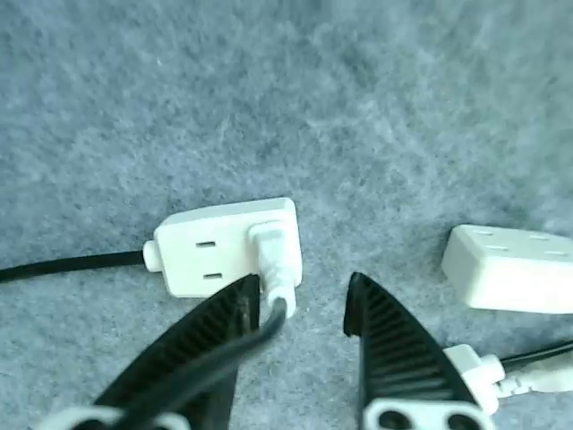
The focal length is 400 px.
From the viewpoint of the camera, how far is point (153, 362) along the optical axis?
0.293ft

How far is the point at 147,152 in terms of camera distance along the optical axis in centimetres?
14.6

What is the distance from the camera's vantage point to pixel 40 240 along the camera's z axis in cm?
15.6

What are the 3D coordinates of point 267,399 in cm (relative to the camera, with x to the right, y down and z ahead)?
(-1.4, 8.4, 18.4)

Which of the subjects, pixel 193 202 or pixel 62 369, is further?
pixel 62 369

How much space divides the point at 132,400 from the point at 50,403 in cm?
13.9

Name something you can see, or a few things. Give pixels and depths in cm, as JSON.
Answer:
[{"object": "white outlet socket", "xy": [210, 252], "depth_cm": 14.0}, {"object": "white socket plug", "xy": [273, 255], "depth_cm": 12.4}, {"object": "corded plug", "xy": [474, 367], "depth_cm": 16.6}]

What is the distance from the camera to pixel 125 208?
153 mm

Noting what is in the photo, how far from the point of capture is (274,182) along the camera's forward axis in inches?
5.98

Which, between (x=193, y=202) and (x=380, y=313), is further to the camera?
(x=193, y=202)

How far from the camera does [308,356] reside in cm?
17.8

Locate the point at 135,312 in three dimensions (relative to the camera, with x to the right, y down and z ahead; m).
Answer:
(-0.067, 0.040, 0.168)

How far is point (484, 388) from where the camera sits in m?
0.166

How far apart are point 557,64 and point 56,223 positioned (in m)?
0.192

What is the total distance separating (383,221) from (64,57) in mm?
127

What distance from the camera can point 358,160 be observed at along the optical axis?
0.150 metres

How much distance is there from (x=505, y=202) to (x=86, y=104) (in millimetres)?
159

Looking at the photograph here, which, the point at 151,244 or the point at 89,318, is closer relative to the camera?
the point at 151,244
